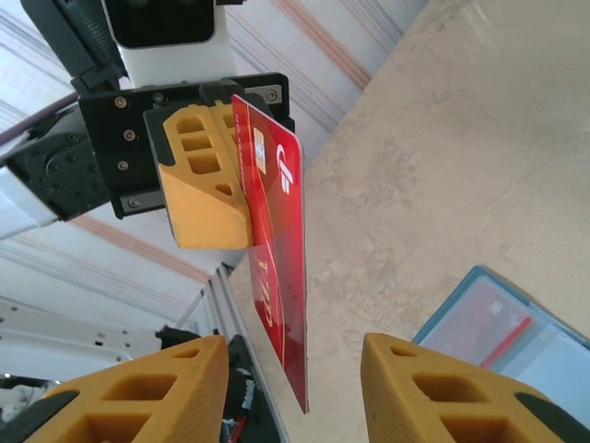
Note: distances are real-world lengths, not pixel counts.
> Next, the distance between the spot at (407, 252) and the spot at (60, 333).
38.1 cm
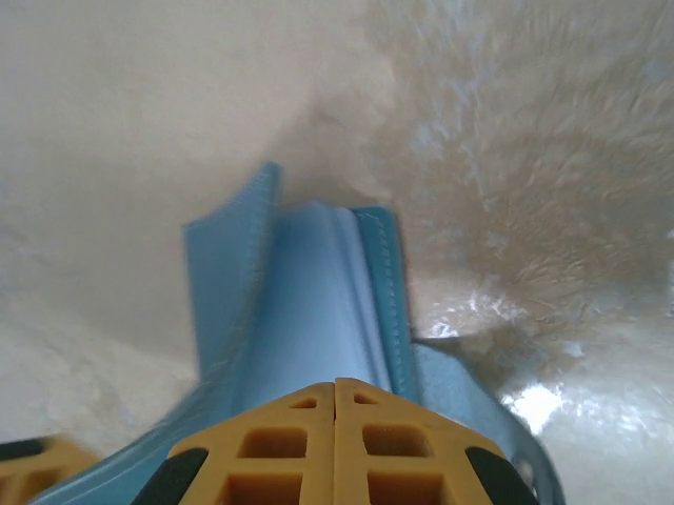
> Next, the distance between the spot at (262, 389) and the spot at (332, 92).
10.6 cm
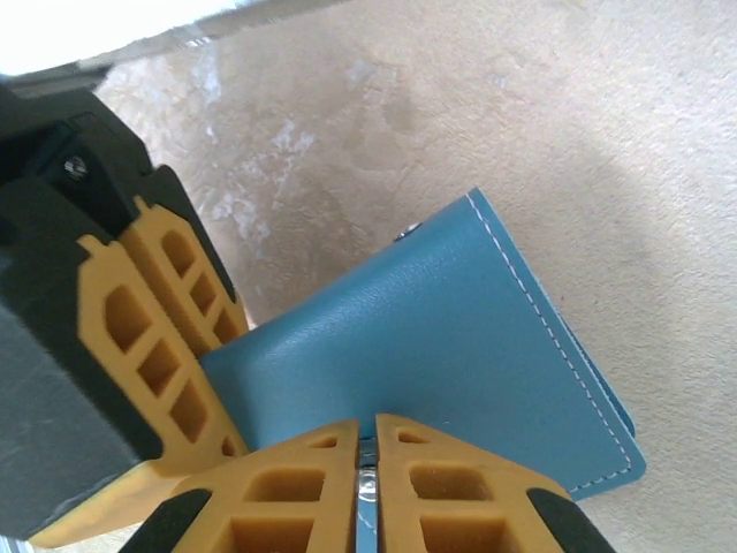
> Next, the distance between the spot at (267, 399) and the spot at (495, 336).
4.9 cm
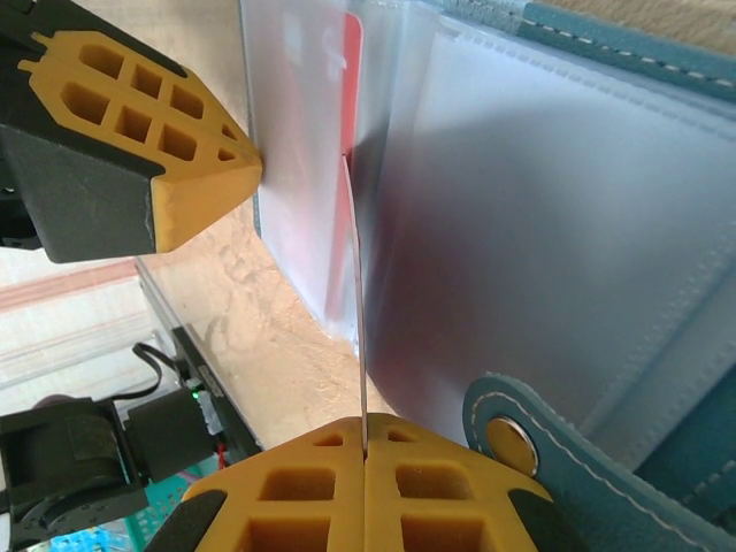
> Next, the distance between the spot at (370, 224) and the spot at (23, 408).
70.0 cm
